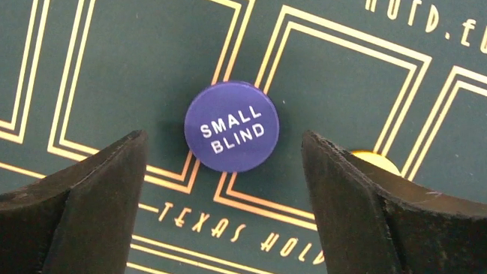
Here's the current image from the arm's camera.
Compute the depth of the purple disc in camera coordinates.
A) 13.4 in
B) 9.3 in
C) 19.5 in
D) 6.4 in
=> D
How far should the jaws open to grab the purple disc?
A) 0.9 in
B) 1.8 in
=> B
